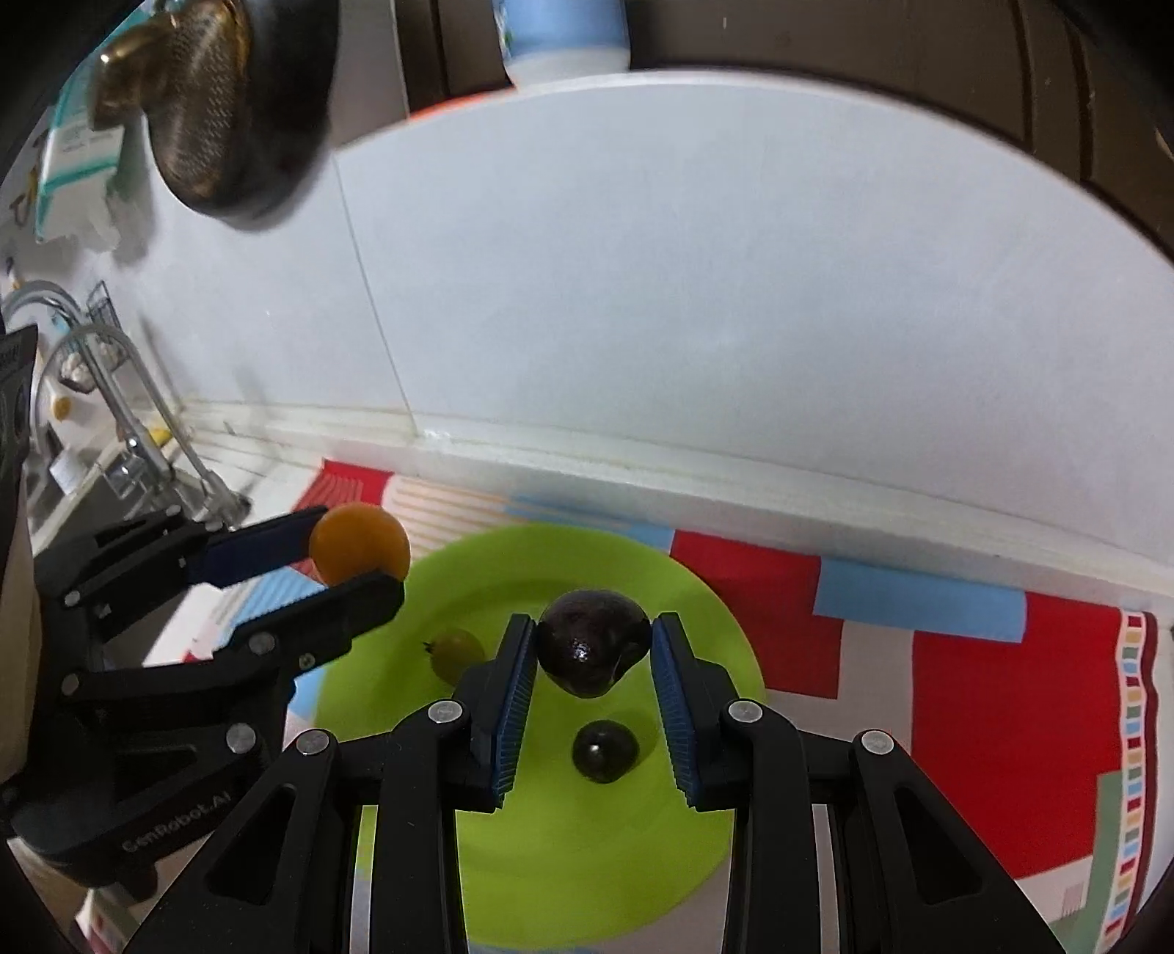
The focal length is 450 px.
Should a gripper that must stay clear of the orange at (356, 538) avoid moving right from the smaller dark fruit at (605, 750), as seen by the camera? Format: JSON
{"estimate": "no"}
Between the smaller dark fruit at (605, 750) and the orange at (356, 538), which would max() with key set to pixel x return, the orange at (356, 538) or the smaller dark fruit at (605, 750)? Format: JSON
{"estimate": "the smaller dark fruit"}
